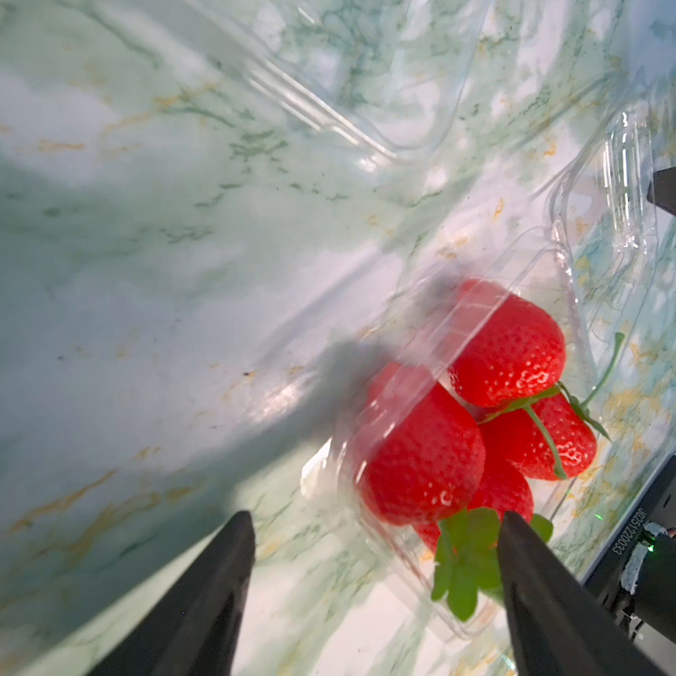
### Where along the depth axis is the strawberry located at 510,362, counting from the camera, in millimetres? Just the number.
126

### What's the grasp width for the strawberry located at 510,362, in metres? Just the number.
0.035

